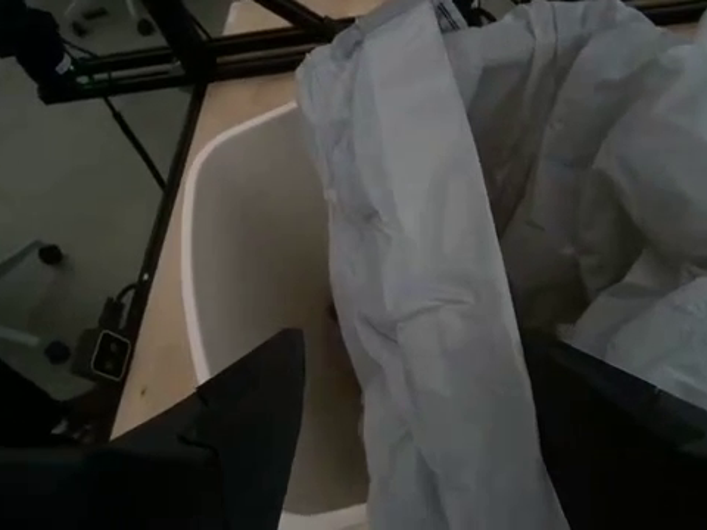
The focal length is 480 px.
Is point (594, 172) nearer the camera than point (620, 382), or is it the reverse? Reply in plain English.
Between point (594, 172) and point (620, 382), the one that comes first in depth is point (620, 382).
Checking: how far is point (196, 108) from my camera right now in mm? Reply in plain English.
In camera coordinates, point (196, 108) has a depth of 704 mm.
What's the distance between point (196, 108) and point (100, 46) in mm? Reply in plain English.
The real-world distance between point (196, 108) and point (100, 46) is approximately 1930 mm.
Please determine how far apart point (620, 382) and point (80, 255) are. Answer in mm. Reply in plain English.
The segment joining point (620, 382) and point (80, 255) has a length of 1823 mm.
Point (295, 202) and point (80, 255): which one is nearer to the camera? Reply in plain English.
Of point (295, 202) and point (80, 255), the camera is closer to point (295, 202).
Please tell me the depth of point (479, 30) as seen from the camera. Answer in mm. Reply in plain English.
Point (479, 30) sits 225 mm from the camera.
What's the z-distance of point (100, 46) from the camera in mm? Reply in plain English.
The camera sees point (100, 46) at a depth of 2206 mm.
